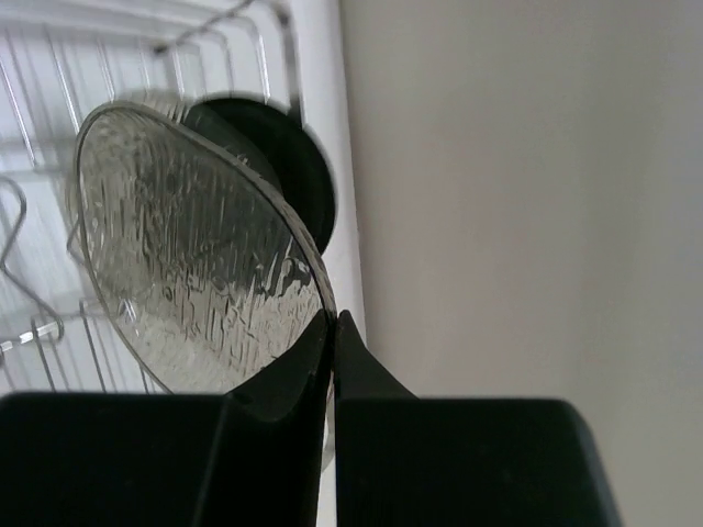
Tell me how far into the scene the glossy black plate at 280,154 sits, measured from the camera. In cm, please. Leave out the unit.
30.5
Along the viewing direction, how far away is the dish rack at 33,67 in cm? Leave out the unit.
26.7
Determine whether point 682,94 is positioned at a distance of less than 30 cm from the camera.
No.
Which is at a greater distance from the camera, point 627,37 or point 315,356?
point 627,37
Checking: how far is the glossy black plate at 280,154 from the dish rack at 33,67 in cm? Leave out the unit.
16.0
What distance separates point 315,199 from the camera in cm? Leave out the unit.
31.3
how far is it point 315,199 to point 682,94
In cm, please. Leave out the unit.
41.1
